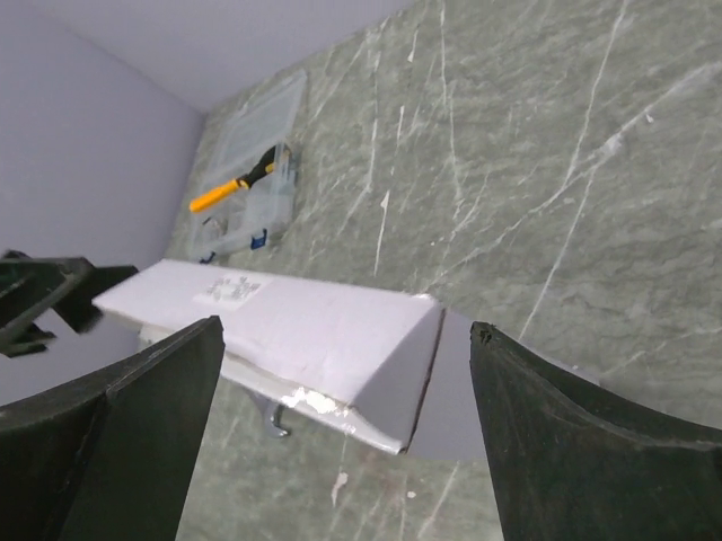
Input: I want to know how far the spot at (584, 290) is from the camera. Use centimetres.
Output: 36.9 centimetres.
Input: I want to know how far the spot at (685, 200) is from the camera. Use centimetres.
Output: 34.3 centimetres.
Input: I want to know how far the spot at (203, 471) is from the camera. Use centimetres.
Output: 60.4 centimetres.
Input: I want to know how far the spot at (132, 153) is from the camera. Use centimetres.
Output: 87.3 centimetres.
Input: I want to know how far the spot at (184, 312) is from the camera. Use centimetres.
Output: 27.9 centimetres.
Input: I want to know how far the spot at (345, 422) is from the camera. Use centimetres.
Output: 18.2 centimetres.
